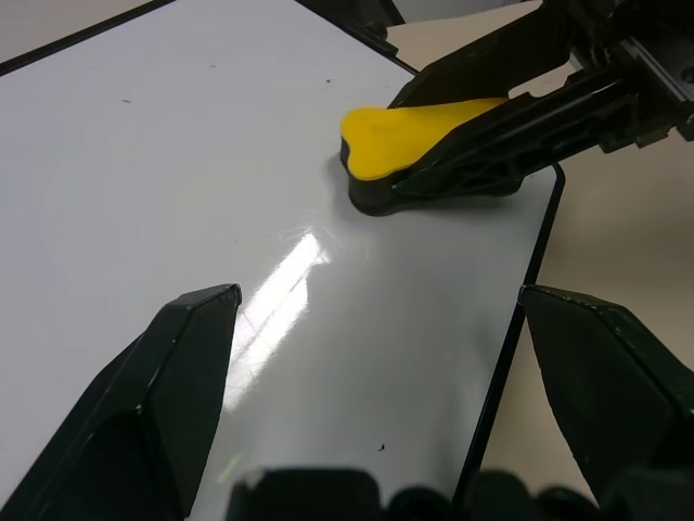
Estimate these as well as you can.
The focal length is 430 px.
- Estimate how far the eraser seen at column 419, row 131 lies from pixel column 606, row 78 in the physical scene.
- 2.5 inches
- is the camera less than 10 inches away from the eraser seen at column 419, row 131
Yes or no?
- yes
- What's the distance to pixel column 403, row 358 from the camera position?
- 5.2 inches
- Give the depth of pixel column 249, row 268 relative to the camera.
- 5.2 inches
